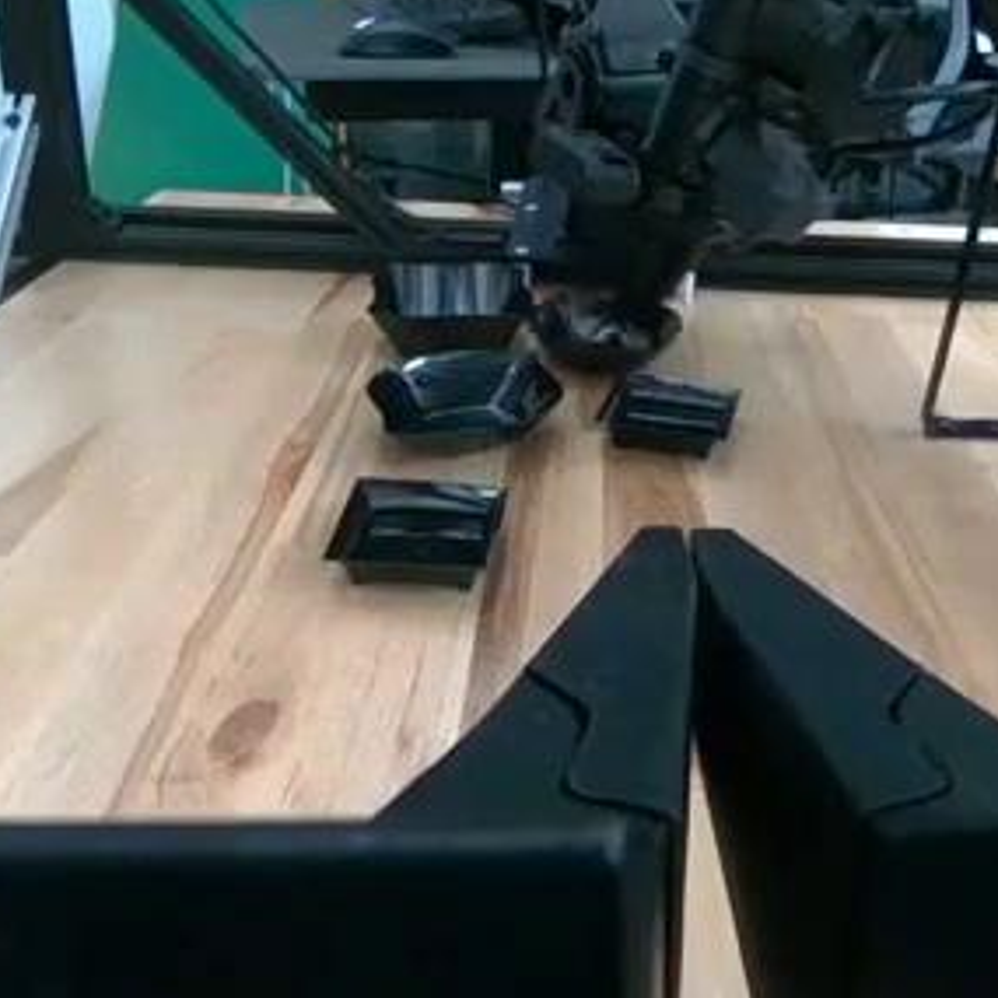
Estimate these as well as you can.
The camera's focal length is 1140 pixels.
The glossy black plate at (456,404) length in mm?

From one end to the other, the glossy black plate at (456,404) is roughly 86 millimeters.

From this vantage point, how far off is the glossy black plate at (456,404) in mm?

The image puts the glossy black plate at (456,404) at a depth of 510 millimeters.

